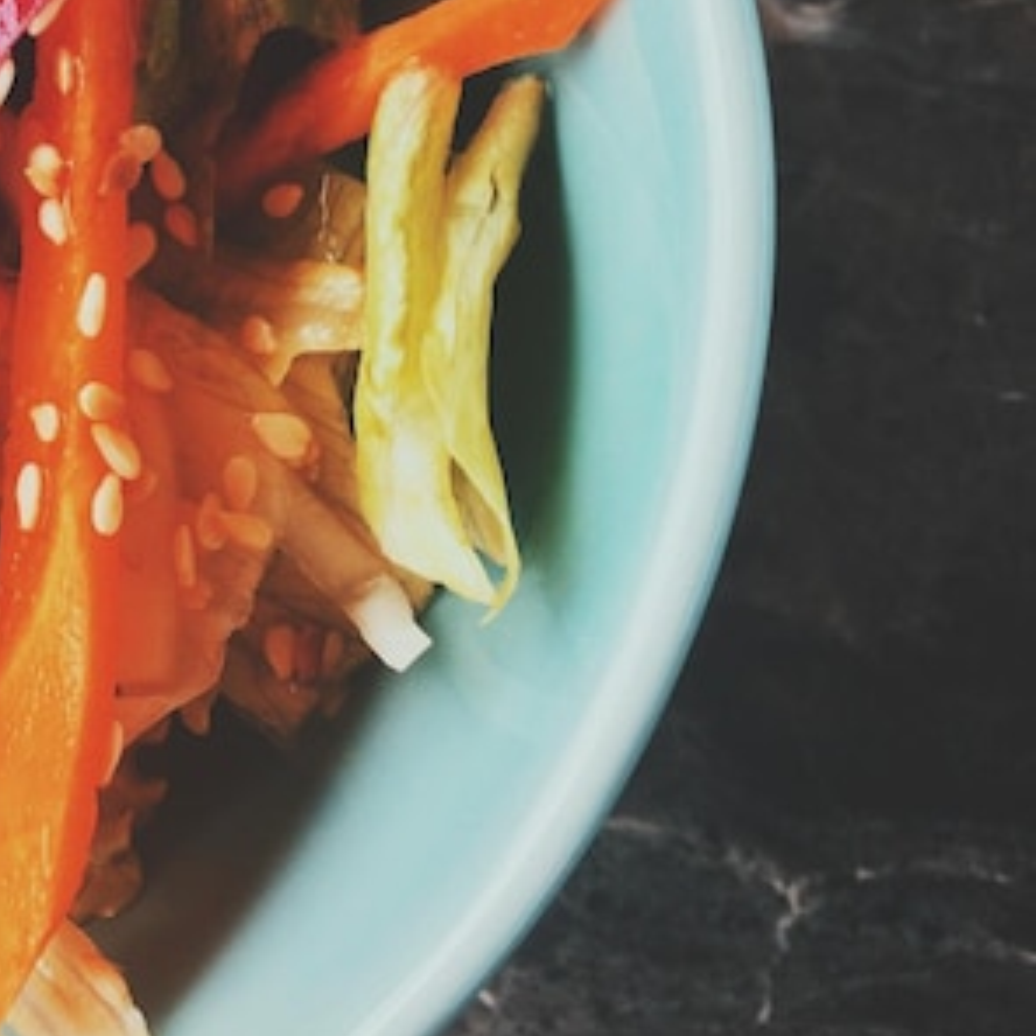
Q1. Please give distance of the carrot stick @ (54,309) from the green lettuce leaf @ (439,334). [millimetres]
A1. 20 mm

